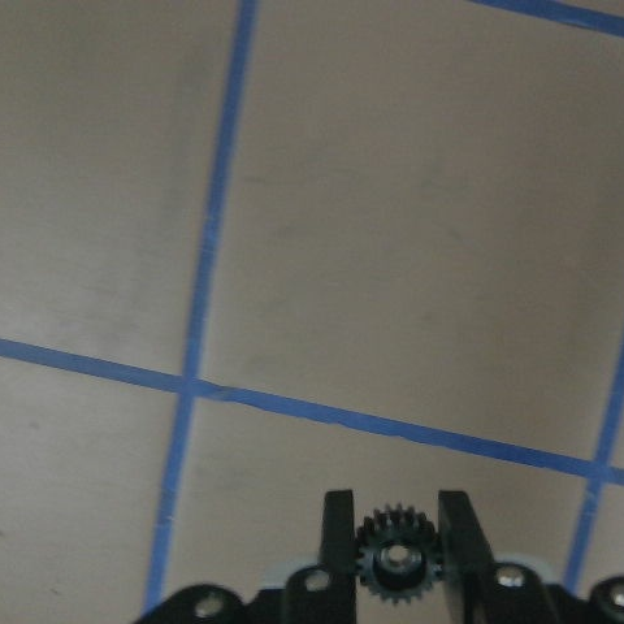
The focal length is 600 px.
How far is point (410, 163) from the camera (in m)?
0.324
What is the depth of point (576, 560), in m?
0.357
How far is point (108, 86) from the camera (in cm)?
31.9
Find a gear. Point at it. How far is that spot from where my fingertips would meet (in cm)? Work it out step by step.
Where the fingertips would meet: at (395, 531), depth ~ 16.0 cm
Gear: at (398, 553), depth ~ 15.1 cm
Forward = object depth - fingertip depth = 15.1 - 16.0 = -0.9 cm
Right of the fingertips ~ 0.0 cm
Down from the fingertips ~ 0.2 cm
Distance = sqrt(forward**2 + right**2 + down**2) = sqrt((-0.9)**2 + 0.0**2 + 0.2**2) = 0.9 cm
